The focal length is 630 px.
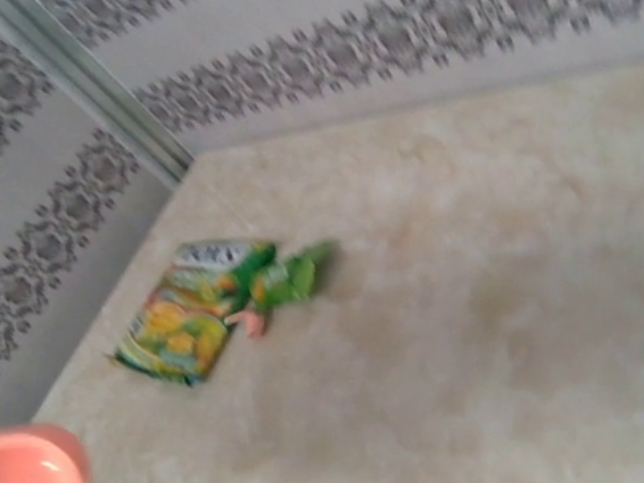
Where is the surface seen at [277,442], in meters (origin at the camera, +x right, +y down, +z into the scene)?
(-0.031, 0.140, 0.427)

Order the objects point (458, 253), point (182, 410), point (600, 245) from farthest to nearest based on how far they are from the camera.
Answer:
point (182, 410) > point (458, 253) > point (600, 245)

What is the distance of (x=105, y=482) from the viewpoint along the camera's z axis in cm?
51.4

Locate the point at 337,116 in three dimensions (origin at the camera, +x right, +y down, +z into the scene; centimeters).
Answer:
(1.7, -12.6, 65.3)

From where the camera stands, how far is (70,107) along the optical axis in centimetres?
76.4

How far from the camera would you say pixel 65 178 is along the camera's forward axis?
0.757 meters

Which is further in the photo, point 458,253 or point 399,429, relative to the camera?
point 458,253

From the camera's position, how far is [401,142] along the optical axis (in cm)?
56.9

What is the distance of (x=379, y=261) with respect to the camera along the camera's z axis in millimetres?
485

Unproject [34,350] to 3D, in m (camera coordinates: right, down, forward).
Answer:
(-0.325, 0.124, 0.716)

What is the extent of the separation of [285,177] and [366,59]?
0.484 ft

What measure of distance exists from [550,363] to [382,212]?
21.7 centimetres

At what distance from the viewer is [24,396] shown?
0.705 meters

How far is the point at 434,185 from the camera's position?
0.503 m

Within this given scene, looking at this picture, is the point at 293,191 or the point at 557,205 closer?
the point at 557,205

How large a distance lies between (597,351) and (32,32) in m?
0.670

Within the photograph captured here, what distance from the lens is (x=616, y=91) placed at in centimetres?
44.7

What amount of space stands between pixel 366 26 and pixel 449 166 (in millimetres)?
141

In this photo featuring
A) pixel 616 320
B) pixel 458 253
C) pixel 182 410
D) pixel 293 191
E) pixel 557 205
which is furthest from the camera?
pixel 293 191

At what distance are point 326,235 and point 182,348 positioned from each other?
0.511ft

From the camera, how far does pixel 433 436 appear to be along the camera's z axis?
357 mm

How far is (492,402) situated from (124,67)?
23.12 inches

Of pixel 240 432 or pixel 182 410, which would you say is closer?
pixel 240 432
